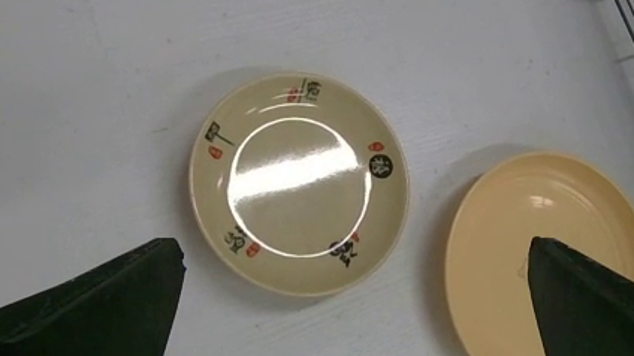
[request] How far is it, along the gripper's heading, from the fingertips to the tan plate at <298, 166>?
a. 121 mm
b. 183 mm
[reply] b
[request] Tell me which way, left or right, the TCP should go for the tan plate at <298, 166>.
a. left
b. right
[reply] a
